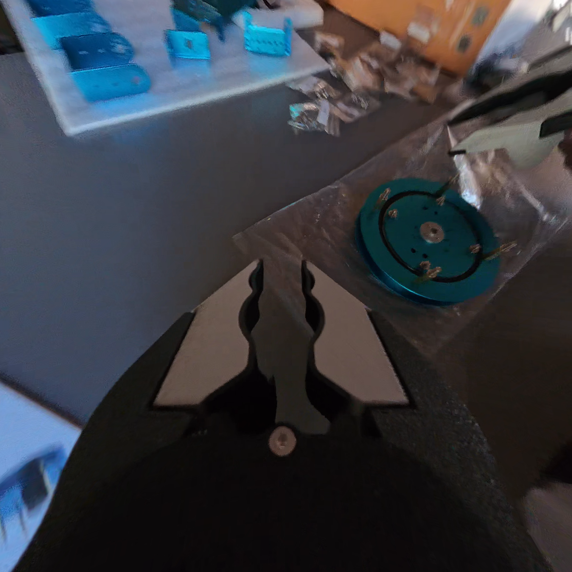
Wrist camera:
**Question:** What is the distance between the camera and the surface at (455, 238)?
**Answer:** I'd say 20.2 cm.

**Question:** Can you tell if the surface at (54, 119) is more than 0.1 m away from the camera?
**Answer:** yes

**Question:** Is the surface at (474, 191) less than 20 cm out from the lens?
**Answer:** no

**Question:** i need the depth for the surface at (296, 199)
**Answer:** Roughly 23.1 cm.

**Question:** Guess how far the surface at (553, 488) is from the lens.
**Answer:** Roughly 16.2 cm.

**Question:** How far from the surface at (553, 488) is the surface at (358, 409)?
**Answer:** The distance is about 21.7 cm.

